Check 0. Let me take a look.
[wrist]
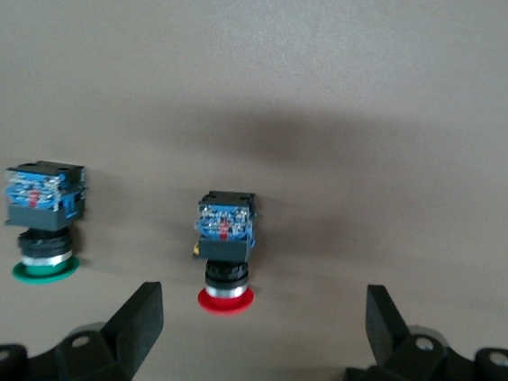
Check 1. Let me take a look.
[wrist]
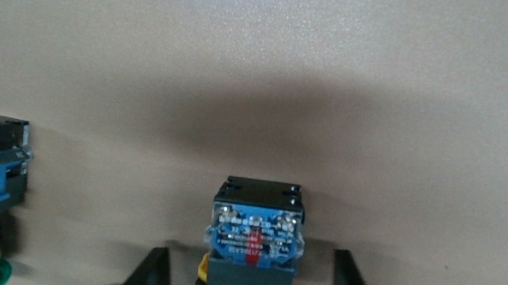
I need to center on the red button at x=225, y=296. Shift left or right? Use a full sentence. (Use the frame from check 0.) The red button at x=225, y=296 lies to the gripper's left.
